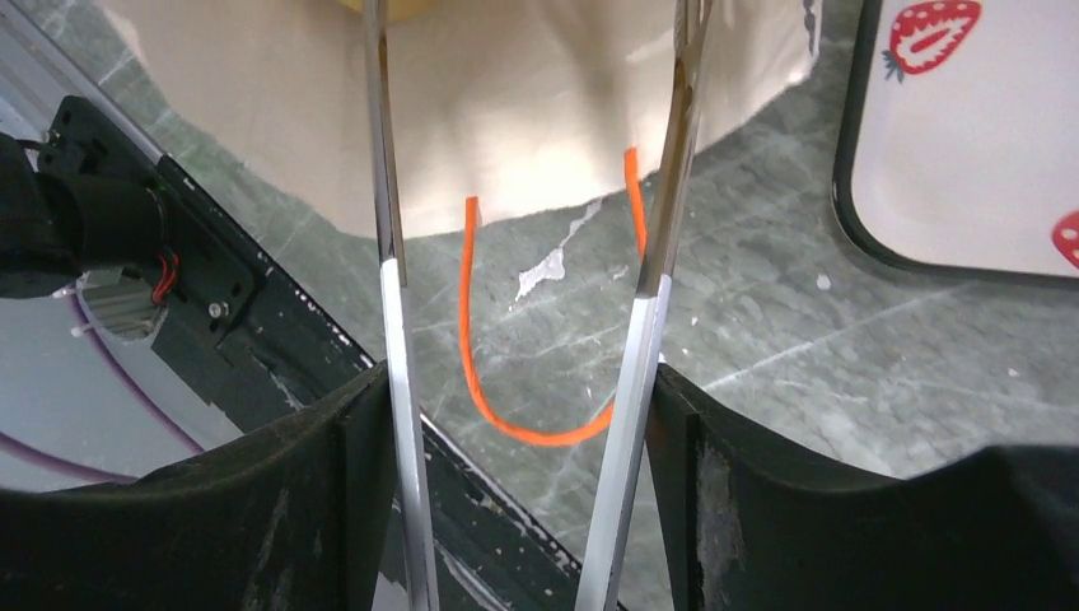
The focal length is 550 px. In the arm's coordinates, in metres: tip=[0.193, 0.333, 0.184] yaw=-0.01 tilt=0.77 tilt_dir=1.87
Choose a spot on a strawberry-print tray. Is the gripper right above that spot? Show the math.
Strawberry-print tray: pixel (957, 158)
Spot straight below the gripper: (625, 294)
Error right in the image ≈ 0.156 m
Error up in the image ≈ 0.071 m
Image right, in the arm's axes = (cos(yaw), sin(yaw)) = (cos(-0.01), sin(-0.01)) = (1.000, -0.010)
Image up, in the arm's axes = (-sin(yaw), cos(yaw)) = (0.010, 1.000)
Move = error right · image right + error up · image up = 0.156 · (1.000, -0.010) + 0.071 · (0.010, 1.000) = (0.157, 0.069) m
Goal = tip + move = (0.193, 0.333) + (0.157, 0.069) = (0.350, 0.402) m
Distance to move = √(0.157² + 0.069²) = 0.171 m
Lined up (within 0.02 m)? 0.171 ≥ 0.02, so no
